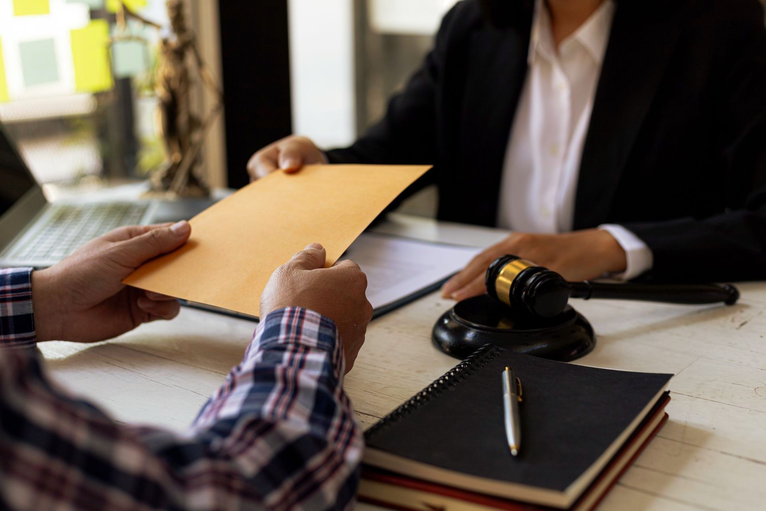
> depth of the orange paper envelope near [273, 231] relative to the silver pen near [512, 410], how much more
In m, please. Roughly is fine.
About 0.2 m further away.
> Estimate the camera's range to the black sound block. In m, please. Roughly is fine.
Around 1.0 m.
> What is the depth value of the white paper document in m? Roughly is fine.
1.3 m.
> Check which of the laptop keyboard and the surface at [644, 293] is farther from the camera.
The laptop keyboard is the farther one.
